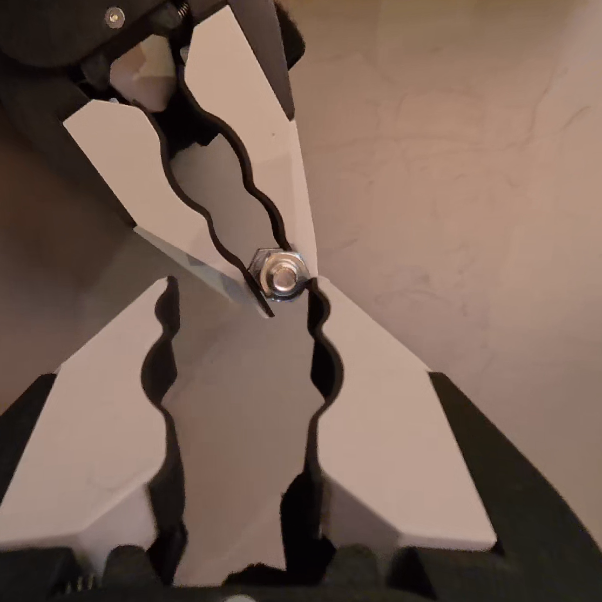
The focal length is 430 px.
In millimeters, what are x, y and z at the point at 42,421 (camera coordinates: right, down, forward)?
(-48, 22, 73)

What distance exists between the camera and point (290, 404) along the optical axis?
24.1 centimetres

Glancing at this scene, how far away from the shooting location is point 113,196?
149mm

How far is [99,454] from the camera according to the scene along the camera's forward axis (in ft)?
0.224

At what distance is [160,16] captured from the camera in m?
0.139

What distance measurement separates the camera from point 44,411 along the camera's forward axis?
0.246ft

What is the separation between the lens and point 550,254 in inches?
10.86

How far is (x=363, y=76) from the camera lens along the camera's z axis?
274 mm

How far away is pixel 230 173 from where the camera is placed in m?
0.254

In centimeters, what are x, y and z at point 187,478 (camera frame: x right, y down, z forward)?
(-6.4, 9.8, 22.6)

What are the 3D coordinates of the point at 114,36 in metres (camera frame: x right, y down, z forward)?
(-0.061, -0.083, 0.136)

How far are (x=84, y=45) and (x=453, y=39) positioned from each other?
0.231 m

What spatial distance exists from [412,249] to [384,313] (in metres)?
0.041

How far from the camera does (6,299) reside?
22.3 centimetres
